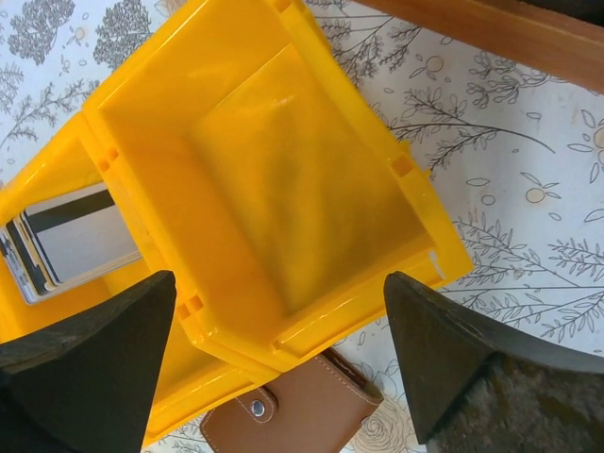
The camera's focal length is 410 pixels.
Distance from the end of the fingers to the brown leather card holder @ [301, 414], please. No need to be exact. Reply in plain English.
The straight-line distance between the gripper tips and the brown leather card holder is 13 cm.
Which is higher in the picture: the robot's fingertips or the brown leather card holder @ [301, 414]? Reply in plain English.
The robot's fingertips are higher in the picture.
